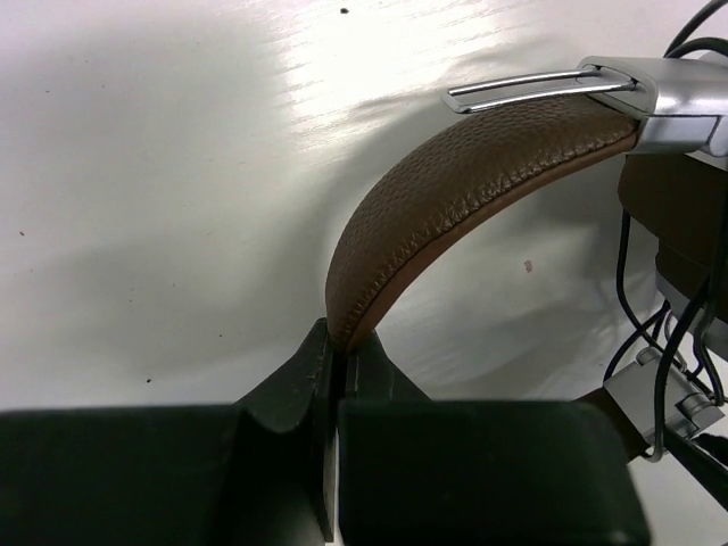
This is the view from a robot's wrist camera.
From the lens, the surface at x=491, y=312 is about 177 millimetres away.
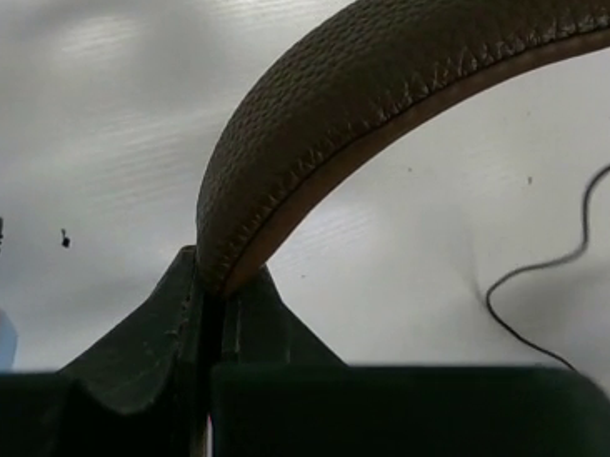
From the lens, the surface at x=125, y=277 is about 318 millimetres away.
